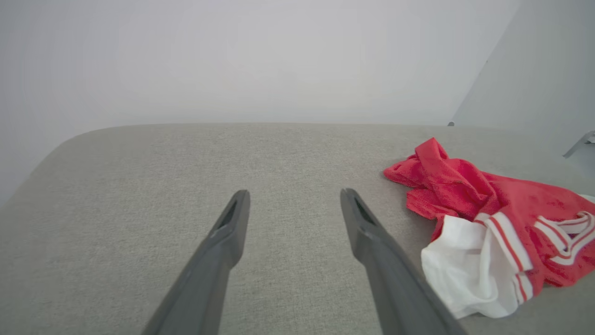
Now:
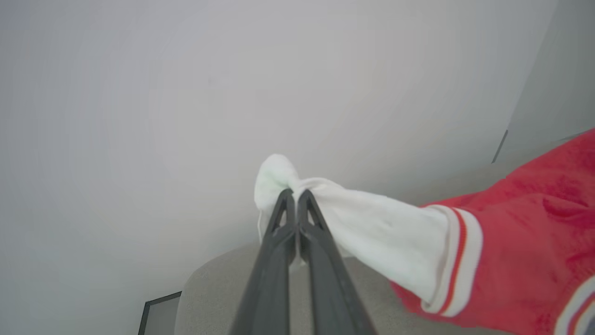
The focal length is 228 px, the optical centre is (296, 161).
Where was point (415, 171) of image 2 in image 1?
[371, 98]
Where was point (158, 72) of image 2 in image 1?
out of view
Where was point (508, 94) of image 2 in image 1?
[469, 32]
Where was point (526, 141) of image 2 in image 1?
[475, 99]
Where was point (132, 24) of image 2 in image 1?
out of view
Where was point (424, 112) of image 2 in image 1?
[390, 21]
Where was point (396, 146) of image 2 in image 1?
[357, 57]
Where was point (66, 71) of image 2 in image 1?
out of view
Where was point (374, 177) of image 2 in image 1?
[330, 92]
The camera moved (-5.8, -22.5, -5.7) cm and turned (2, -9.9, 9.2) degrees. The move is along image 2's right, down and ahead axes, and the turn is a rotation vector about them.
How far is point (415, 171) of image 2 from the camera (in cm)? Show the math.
In image 1: (371, 98)
Lens distortion: small
Without the rotation = (371, 98) rotated by (-2, 9.9, -9.2) degrees = (405, 87)
Shift in y = 87 - 171 = -84 px
Pixels from centre = 87 - 161 = -74 px
Depth = (focal length · move down - pixels from centre · move ahead) / shift = (228 · (-22.5) - (-74) · (-5.7)) / (-84) = (-5130 - 421.8) / (-84) = -5551.8 / (-84) = 66.1 cm
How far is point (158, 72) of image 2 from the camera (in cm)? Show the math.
In image 1: out of view, so can't triangulate
Depth ≈ 38.0 cm
